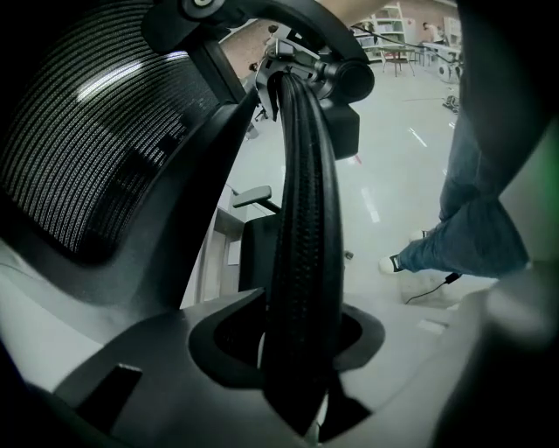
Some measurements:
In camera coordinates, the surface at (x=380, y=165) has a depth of 105.7 cm.
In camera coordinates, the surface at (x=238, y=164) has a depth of 228.2 cm.
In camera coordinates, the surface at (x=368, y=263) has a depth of 85.5 cm.
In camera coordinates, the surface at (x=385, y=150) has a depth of 107.6 cm.
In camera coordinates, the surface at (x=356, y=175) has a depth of 114.6 cm.
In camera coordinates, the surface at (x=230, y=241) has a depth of 113.4 cm.
